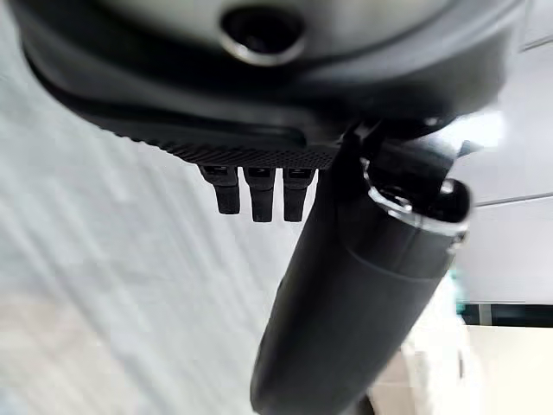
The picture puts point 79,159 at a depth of twenty-three centimetres.
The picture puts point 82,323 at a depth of twenty-three centimetres.
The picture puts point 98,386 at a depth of twenty-four centimetres.
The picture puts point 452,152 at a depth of five centimetres.
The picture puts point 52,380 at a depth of twenty-one centimetres.
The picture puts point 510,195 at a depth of one hundred fifty-three centimetres.
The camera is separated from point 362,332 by seven centimetres.
